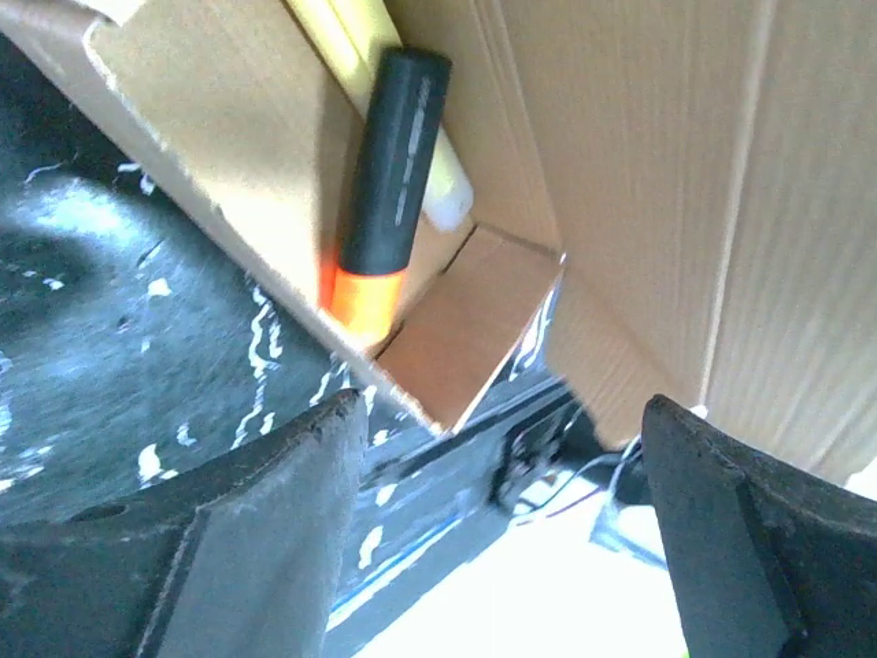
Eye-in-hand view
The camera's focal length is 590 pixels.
Which is nearer in depth, the marker located at (385, 178) or the stick located at (446, 191)?
(A) the marker
(B) the stick
-> A
